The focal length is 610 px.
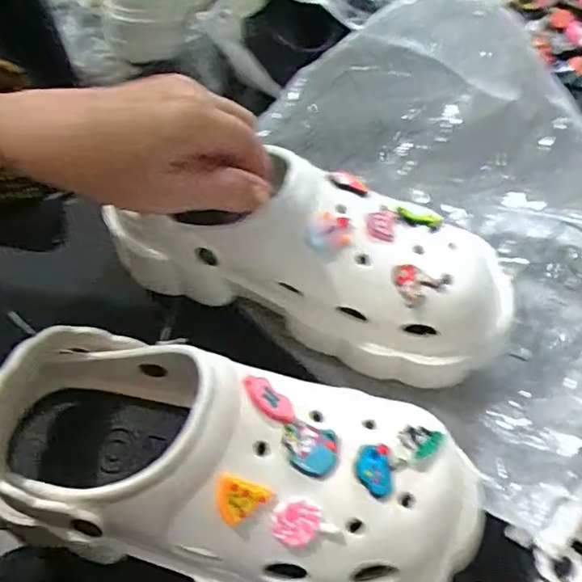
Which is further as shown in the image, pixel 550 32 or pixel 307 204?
pixel 550 32

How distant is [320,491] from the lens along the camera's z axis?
28.0 cm

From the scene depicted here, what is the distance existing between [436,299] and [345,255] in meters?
0.057

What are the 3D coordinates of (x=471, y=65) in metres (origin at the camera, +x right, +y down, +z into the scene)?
(0.141, -0.176, 0.471)

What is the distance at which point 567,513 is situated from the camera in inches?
12.94

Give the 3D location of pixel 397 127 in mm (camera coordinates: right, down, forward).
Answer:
(83, -128, 474)

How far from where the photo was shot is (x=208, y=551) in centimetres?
27.7

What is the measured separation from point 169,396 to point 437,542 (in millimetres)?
163

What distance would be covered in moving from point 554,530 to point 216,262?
242 mm

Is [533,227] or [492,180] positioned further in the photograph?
[492,180]

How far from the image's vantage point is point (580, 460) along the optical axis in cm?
34.6

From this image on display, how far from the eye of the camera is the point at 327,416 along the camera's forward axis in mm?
301

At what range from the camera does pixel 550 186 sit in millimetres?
481

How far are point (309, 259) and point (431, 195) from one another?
170 millimetres

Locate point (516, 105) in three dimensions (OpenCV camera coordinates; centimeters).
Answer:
(18.1, -14.9, 48.5)

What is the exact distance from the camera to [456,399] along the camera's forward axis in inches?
14.99

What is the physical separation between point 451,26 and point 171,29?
0.816 ft

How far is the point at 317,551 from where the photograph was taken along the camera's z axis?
0.904 ft

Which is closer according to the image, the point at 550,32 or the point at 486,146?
the point at 486,146

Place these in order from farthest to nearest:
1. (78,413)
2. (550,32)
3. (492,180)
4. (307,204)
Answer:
(550,32) → (492,180) → (78,413) → (307,204)

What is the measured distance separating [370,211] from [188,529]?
20.7cm

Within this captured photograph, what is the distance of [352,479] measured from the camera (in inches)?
11.09

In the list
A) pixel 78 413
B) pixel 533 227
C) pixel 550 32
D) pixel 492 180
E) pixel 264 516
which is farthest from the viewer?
pixel 550 32
